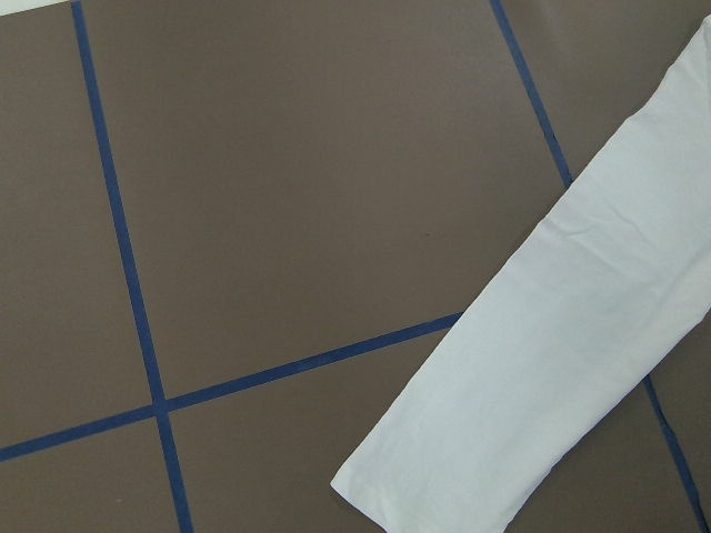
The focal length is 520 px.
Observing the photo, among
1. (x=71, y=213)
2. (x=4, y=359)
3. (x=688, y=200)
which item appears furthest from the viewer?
(x=688, y=200)

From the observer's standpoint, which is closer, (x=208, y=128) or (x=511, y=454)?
(x=511, y=454)

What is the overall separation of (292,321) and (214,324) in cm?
6.5

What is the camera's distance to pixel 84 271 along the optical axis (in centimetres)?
44.2

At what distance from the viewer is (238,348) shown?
0.434m

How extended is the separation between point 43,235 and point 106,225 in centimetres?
5.3

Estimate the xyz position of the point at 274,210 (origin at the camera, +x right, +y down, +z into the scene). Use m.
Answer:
(-0.072, -0.053, 0.462)

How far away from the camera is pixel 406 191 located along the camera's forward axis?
1.547ft

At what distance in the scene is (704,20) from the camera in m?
0.527

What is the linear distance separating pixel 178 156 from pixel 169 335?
0.533 feet

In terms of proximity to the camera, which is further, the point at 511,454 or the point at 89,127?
the point at 89,127

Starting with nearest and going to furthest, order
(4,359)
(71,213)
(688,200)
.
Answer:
(4,359) < (71,213) < (688,200)

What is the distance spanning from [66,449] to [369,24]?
46.5cm

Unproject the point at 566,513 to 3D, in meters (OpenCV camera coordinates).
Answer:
(0.170, 0.198, 0.418)

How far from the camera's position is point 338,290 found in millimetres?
449

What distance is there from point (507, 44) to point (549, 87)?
60 millimetres

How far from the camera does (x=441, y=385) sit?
0.435m

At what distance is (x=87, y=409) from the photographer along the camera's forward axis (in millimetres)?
418

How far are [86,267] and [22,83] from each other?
0.622 ft

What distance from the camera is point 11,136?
0.464 m

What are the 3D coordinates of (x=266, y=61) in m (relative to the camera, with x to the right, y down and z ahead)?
(-0.086, -0.198, 0.493)

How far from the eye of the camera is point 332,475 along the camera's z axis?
417 millimetres

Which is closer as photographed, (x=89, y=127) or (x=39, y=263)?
(x=39, y=263)
